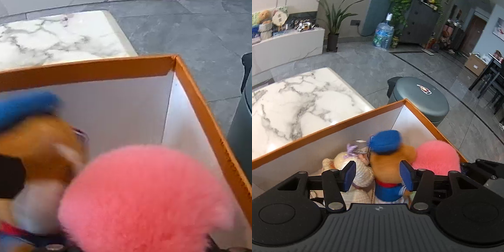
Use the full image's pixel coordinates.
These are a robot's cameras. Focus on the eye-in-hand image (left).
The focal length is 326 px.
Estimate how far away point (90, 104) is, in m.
0.236
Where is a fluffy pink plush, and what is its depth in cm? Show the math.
Pixel: (144, 212)
Opposite edges: (65, 233), (210, 233)
Apparent span = 210 − 65 = 145 px
True span ≈ 5.2 cm
Depth = focal length × true span / apparent span = 326 × 5.2 / 145 = 11.7 cm
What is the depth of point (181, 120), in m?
0.235
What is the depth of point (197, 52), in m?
1.267
